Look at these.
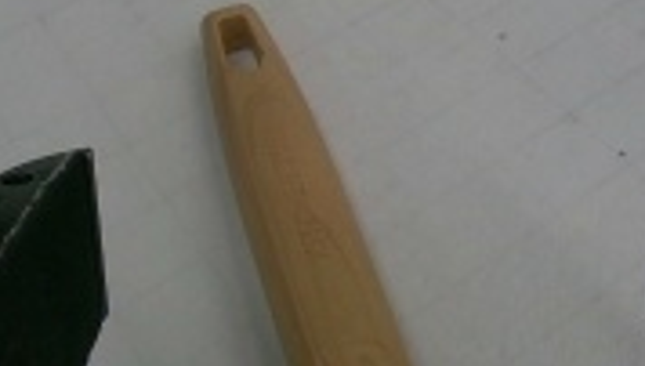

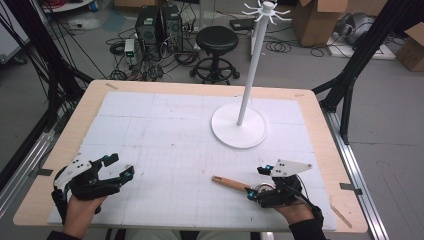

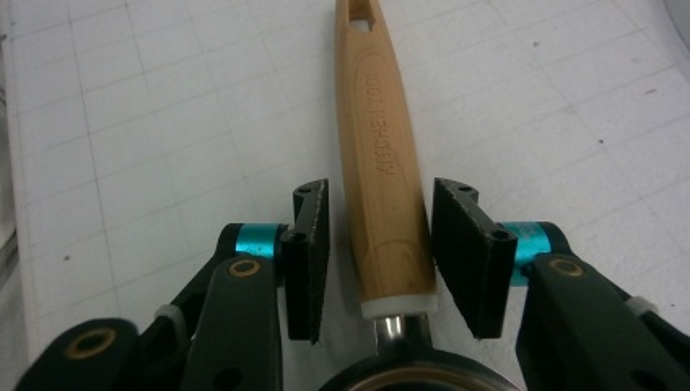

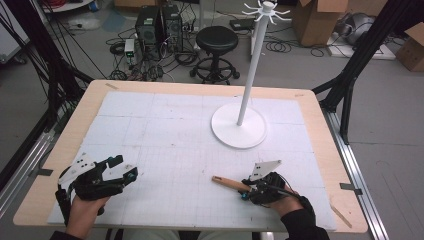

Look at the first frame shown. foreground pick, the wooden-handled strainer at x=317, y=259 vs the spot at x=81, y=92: The wooden-handled strainer at x=317, y=259
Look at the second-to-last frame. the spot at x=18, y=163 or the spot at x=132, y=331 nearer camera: The spot at x=132, y=331
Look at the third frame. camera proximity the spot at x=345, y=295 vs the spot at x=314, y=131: The spot at x=345, y=295
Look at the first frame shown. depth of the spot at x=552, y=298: 169 mm
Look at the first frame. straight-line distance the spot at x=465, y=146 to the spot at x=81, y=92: 101 mm
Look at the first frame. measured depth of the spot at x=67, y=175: 96 mm
